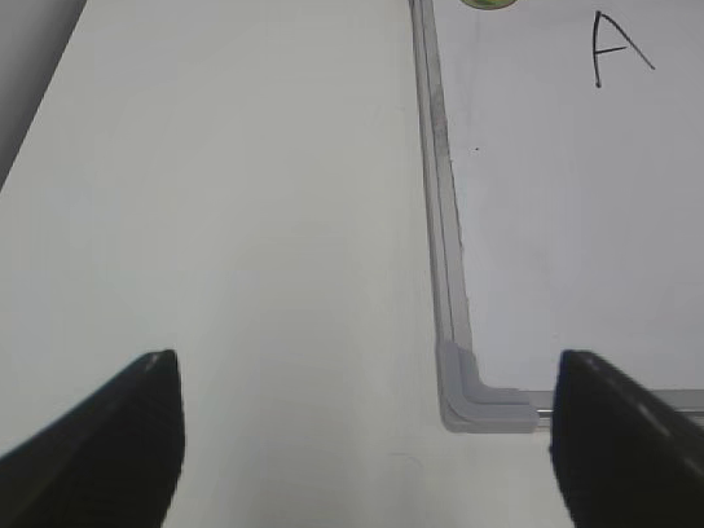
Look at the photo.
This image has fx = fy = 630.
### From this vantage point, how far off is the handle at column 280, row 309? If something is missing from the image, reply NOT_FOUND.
NOT_FOUND

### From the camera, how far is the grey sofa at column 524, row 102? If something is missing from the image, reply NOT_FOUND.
NOT_FOUND

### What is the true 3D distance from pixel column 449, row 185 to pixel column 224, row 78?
About 22.4 cm

